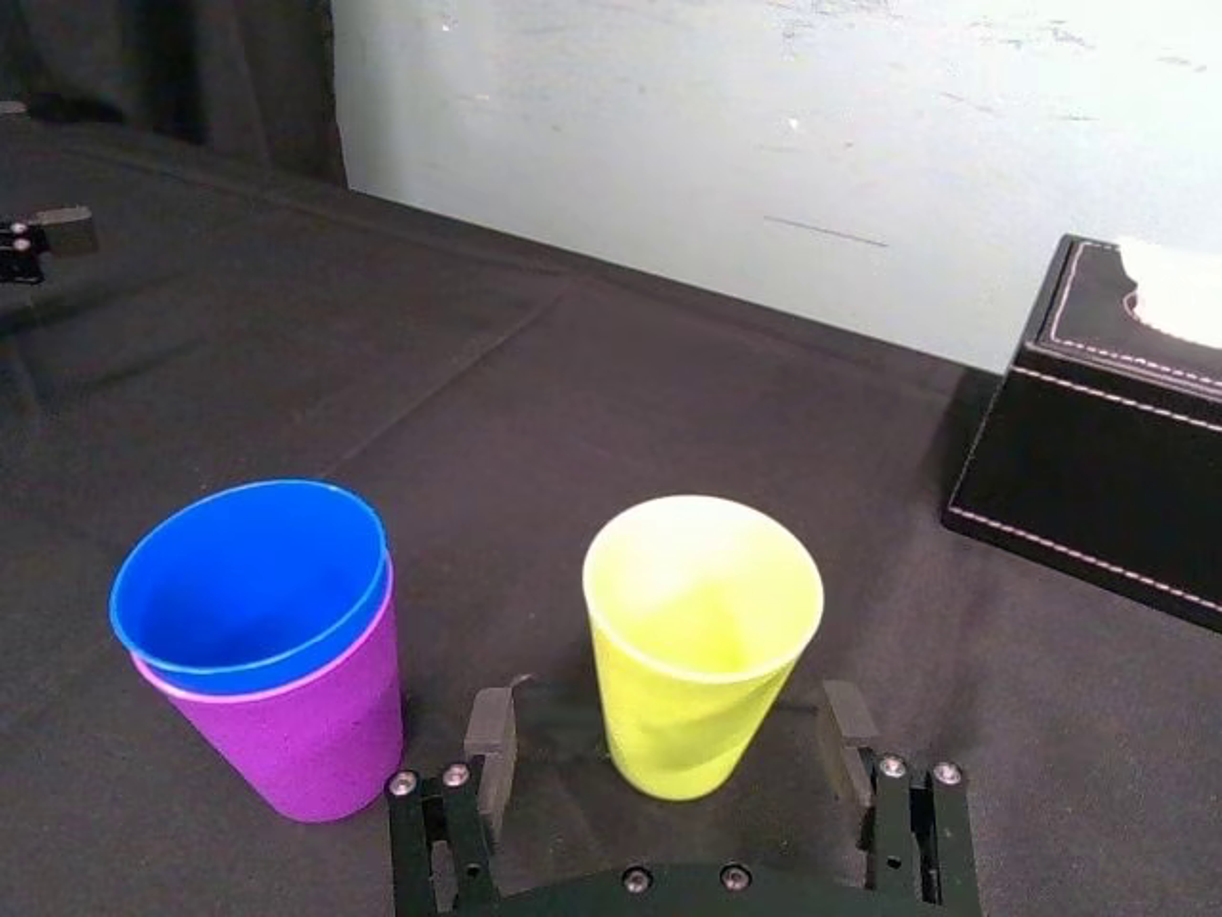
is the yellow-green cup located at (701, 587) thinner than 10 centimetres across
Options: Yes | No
Yes

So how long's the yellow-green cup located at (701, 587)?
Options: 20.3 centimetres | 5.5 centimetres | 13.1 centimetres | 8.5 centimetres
8.5 centimetres

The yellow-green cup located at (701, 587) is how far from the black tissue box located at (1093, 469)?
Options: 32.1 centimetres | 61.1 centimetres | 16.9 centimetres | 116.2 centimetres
16.9 centimetres

